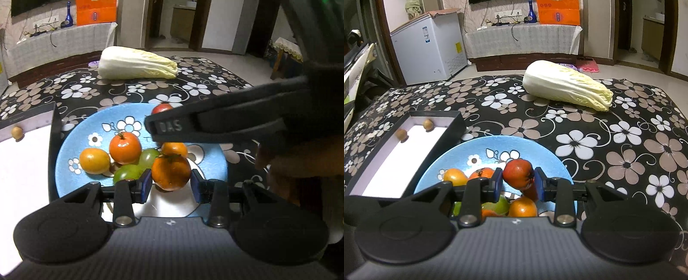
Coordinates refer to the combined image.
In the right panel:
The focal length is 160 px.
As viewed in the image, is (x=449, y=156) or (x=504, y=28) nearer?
(x=449, y=156)

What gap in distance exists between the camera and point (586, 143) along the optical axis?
264 mm

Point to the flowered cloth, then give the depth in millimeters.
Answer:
[626,150], 238 millimeters

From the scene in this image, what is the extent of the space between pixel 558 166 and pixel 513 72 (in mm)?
1700

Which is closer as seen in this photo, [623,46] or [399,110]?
[399,110]

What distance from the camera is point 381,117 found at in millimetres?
445

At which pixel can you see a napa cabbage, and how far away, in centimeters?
(566, 90), 31.9 centimeters

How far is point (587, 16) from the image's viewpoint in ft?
4.520

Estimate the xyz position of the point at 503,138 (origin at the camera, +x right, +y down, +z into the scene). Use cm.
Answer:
(-1.9, -0.3, 24.9)

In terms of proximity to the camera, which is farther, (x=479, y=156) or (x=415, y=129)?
(x=415, y=129)

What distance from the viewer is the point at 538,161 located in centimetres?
22.4

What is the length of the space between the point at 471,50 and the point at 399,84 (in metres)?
1.204

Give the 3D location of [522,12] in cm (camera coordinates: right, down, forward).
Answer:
(7.4, -152.4, 154.8)

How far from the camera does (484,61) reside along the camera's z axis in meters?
1.759

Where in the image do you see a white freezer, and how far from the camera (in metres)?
[430, 47], 1.472 metres

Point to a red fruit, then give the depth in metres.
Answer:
(518, 176), 0.132 metres

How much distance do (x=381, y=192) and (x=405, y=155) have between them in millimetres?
97

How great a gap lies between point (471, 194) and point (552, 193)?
4.7cm

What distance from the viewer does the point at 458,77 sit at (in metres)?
1.841

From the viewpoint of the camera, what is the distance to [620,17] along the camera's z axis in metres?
1.918

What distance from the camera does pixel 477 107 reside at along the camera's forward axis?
15.19 inches
